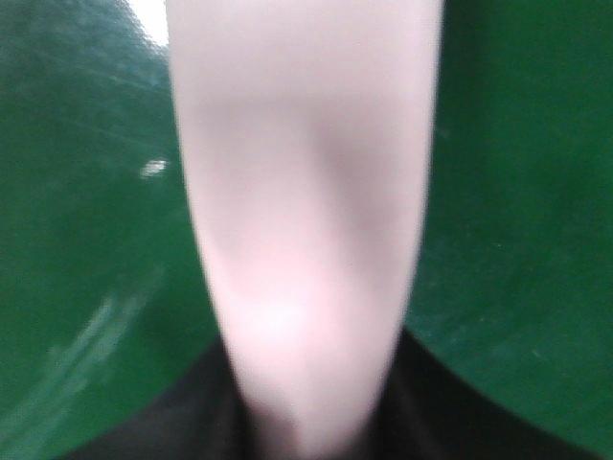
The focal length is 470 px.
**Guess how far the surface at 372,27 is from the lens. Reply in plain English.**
The camera's distance to the surface at 372,27 comes out to 2.8 in.

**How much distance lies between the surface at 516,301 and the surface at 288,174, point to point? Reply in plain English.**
Going straight from the surface at 516,301 to the surface at 288,174 covers 4.2 in.

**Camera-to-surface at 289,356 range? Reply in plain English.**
Along the camera's viewing axis, the surface at 289,356 is 3.2 in out.

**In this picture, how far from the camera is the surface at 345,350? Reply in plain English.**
Seen from the camera, the surface at 345,350 lies at a depth of 3.3 in.

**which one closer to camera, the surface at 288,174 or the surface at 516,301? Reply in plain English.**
Between the surface at 516,301 and the surface at 288,174, the nearer to the camera turns out to be the surface at 288,174.

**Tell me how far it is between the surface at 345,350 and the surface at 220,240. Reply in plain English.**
Measured point to point, the surface at 345,350 and the surface at 220,240 are 1.1 in apart.

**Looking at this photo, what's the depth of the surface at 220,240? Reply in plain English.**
From the viewpoint of this photo, the surface at 220,240 is 3.2 in away.

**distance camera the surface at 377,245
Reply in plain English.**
The camera is separated from the surface at 377,245 by 3.2 in.

